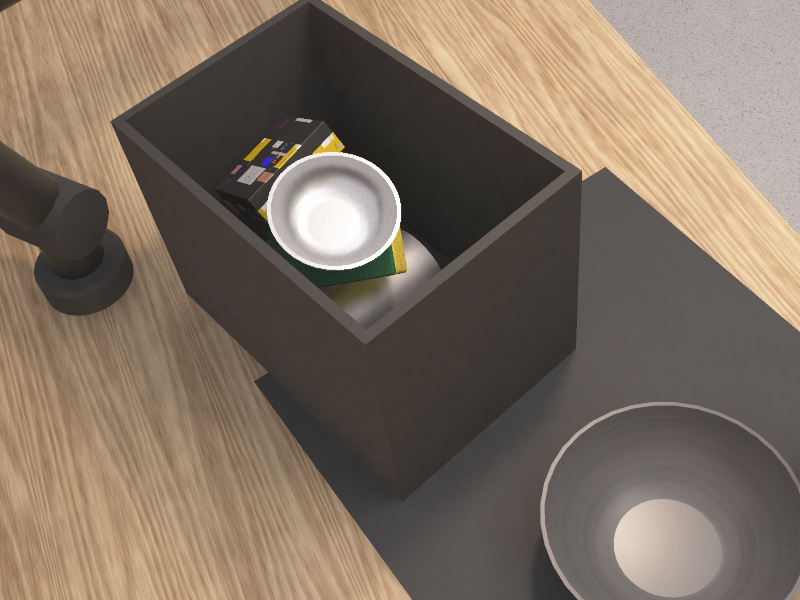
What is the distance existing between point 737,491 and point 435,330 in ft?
0.886

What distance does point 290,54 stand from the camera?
2.995 feet

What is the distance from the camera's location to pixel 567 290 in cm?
84.5

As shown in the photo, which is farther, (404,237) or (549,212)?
(404,237)

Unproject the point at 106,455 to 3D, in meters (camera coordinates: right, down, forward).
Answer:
(-0.247, 0.131, 0.915)

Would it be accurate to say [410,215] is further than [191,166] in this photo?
Yes

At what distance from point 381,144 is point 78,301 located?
31.0 centimetres

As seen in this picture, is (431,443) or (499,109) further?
(499,109)

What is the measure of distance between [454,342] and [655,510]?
21.2 centimetres

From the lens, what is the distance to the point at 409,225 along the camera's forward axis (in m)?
1.015

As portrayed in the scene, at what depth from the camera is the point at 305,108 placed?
0.964 m

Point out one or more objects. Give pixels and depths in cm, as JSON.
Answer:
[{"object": "box", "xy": [272, 162], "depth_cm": 86.6}]

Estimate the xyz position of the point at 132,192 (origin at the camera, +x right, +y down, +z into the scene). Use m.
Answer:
(-0.270, -0.108, 1.096)

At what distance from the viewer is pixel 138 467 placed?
35.61 inches

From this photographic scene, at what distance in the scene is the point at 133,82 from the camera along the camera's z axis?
1198mm

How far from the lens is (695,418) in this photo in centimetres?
81.8

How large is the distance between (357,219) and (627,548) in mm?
321

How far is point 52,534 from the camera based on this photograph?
87.6cm
